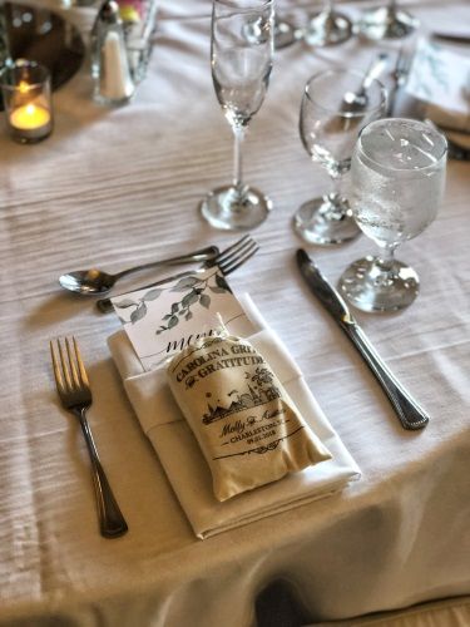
point (x=63, y=523) camera depth	95 cm.
Distance (the dinner fork located at (x=78, y=405), the water goblet located at (x=392, y=206))	32 cm.
the burlap bag of grits range from camera	96 cm.
viewer distance to the dinner fork located at (x=78, y=405)	103 cm.
camera-to-water goblet located at (x=392, y=206) distance	107 cm.
the folded white napkin located at (x=191, y=454) distance from viewpoint	98 cm.
